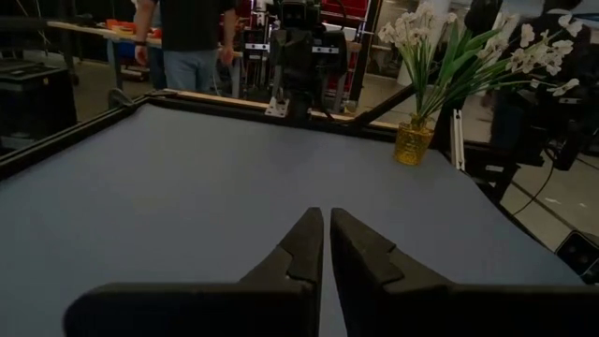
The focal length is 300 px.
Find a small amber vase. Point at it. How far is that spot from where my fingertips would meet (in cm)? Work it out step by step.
Where the fingertips would meet: at (329, 224), depth: about 11.0 cm
Small amber vase: at (415, 135), depth: about 63.6 cm
Forward = object depth - fingertip depth = 63.6 - 11.0 = 52.6 cm
Right of the fingertips: about 22.8 cm
Down from the fingertips: about -9.5 cm
Distance = sqrt(forward^2 + right^2 + down^2) = sqrt(52.6^2 + 22.8^2 + (-9.5)^2) = 58.1 cm
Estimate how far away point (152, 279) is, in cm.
28.2
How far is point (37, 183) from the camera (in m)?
0.387
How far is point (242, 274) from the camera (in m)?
0.305
